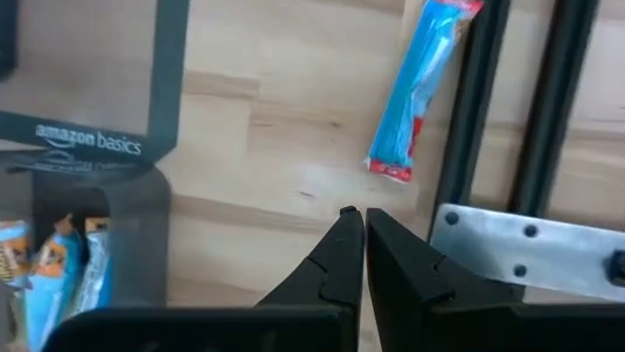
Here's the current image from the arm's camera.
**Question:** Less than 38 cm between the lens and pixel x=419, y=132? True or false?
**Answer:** True

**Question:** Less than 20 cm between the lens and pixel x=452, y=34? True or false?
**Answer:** False

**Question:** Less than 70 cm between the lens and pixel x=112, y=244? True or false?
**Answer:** True

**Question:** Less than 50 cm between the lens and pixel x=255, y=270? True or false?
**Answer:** True

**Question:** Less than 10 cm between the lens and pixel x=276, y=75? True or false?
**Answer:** False

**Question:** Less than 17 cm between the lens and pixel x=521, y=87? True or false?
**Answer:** False

